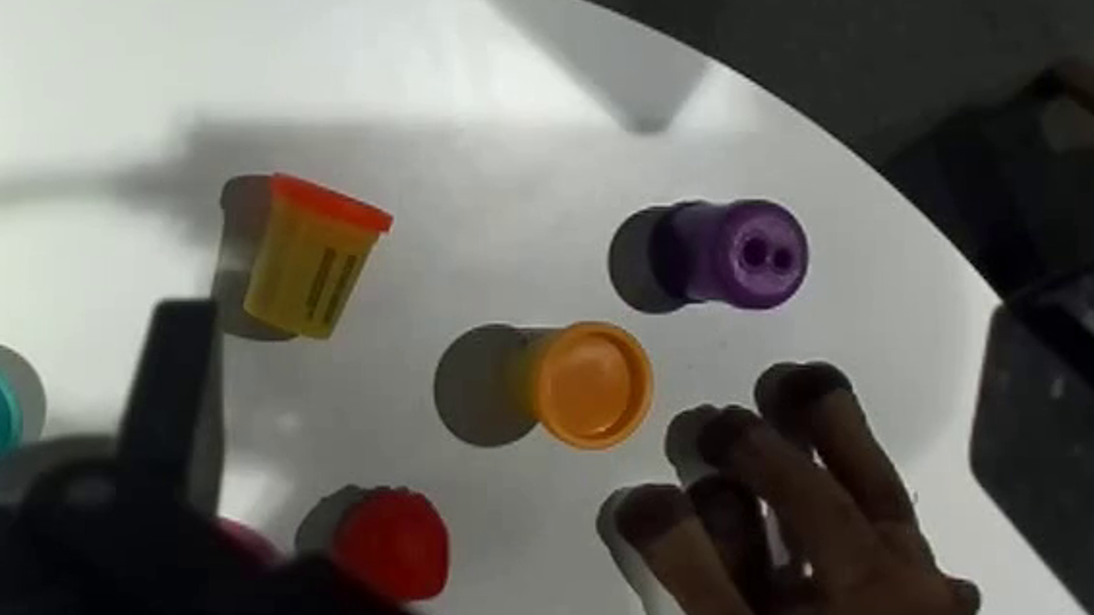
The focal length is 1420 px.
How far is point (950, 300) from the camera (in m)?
0.671
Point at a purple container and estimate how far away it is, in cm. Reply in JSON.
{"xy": [723, 246], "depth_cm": 57.9}
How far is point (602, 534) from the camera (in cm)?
62.1
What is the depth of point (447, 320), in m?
0.604
